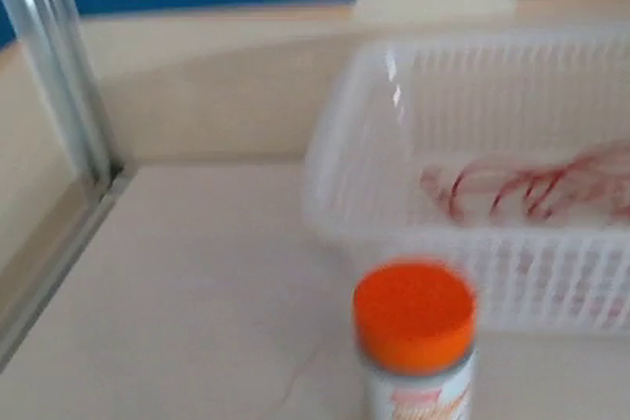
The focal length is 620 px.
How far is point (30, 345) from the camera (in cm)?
41.3
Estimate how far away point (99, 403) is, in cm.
36.8
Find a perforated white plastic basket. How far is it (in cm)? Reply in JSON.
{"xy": [416, 102], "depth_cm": 50.7}
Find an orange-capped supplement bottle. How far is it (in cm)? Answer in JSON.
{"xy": [416, 306], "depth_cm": 25.1}
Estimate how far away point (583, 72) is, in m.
0.47
